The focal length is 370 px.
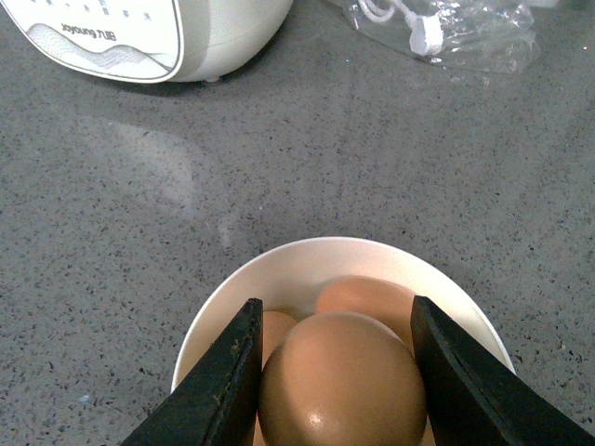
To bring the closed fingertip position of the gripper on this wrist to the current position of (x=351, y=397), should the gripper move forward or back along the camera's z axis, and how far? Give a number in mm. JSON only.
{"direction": "back", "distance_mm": 25}

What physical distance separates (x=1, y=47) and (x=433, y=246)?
1.451 feet

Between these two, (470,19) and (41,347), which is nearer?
(41,347)

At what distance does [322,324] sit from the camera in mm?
90

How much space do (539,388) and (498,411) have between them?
5.33 inches

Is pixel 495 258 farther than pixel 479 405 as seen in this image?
Yes

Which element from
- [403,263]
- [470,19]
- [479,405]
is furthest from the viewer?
[470,19]

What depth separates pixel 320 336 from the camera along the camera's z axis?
8.6 centimetres

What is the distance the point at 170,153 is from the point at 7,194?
108 millimetres

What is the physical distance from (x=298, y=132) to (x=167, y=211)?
11.3 cm

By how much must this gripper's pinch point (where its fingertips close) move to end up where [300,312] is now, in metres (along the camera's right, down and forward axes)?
(-0.007, 0.016, 0.068)

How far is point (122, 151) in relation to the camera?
267 mm

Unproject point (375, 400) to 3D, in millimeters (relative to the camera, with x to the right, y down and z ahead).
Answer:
(16, 36, 75)

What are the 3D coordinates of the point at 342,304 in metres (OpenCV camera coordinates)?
(0.017, 0.030, 0.147)

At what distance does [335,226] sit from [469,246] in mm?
78

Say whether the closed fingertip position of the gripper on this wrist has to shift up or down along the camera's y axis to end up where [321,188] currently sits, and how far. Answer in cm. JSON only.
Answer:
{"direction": "up", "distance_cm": 4.8}

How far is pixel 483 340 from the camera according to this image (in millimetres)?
134

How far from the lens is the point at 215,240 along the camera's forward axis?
0.218 metres

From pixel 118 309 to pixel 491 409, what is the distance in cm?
18.1

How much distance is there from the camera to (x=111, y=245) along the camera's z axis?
21.6cm

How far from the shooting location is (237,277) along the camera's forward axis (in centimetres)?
14.8

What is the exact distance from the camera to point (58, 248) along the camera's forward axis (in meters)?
0.215

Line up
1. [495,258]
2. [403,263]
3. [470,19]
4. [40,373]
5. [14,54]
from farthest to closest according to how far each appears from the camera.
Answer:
1. [14,54]
2. [470,19]
3. [495,258]
4. [40,373]
5. [403,263]

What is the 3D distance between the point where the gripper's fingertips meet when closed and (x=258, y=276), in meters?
0.059

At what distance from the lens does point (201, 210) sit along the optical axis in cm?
23.2

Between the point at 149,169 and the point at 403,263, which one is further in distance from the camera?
the point at 149,169

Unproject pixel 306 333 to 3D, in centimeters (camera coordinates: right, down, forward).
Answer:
(0.2, 2.5, 8.9)
